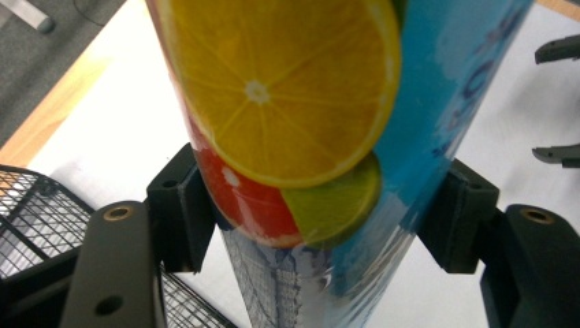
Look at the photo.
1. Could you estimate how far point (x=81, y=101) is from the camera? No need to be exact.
336 millimetres, roughly.
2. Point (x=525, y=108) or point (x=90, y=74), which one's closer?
point (x=525, y=108)
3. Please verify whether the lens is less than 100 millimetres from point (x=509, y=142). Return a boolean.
false
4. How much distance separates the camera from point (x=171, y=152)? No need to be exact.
About 313 millimetres.
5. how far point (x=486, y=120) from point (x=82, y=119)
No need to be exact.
Close to 429 millimetres.
